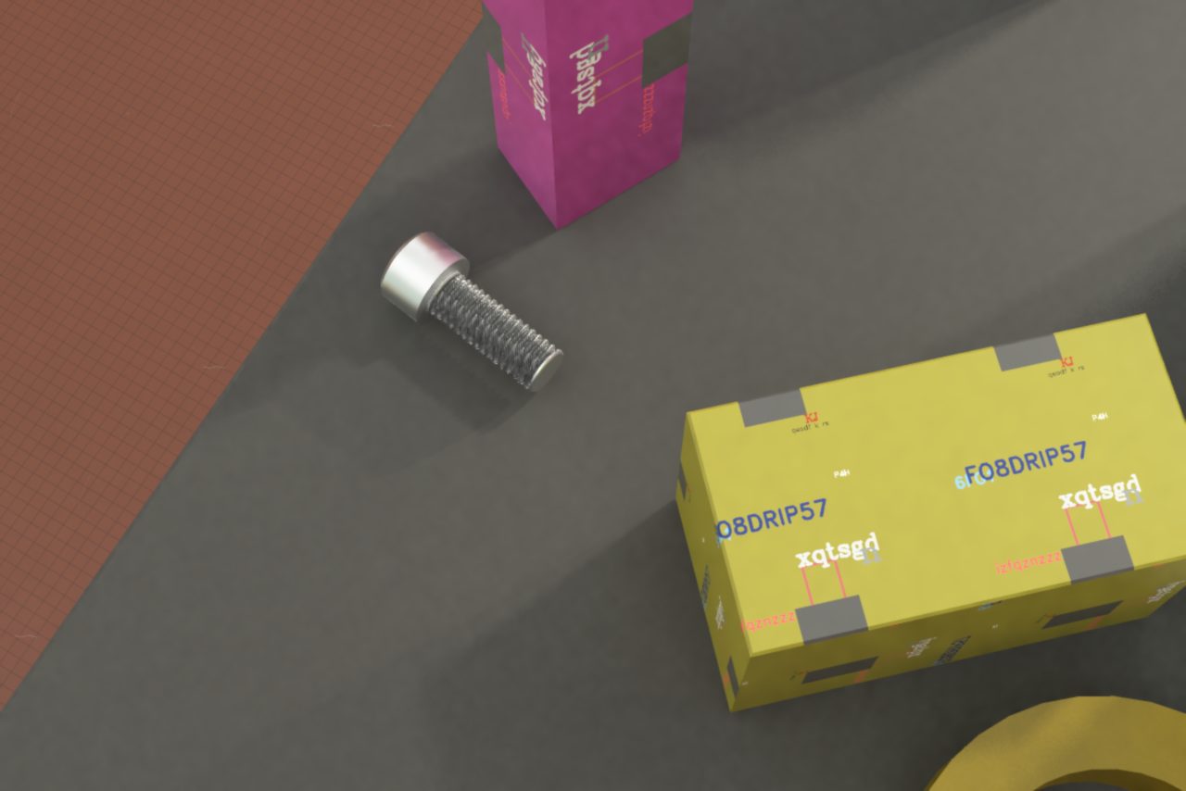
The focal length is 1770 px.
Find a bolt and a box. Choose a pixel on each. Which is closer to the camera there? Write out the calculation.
Bolt: at (465, 308), depth ≈ 53.5 cm
Box: at (936, 510), depth ≈ 45.2 cm
Comparison: 45.2 < 53.5
Closer to the camera: box
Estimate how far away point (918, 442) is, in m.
0.46
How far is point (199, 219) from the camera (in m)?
1.31
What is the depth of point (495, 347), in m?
0.53
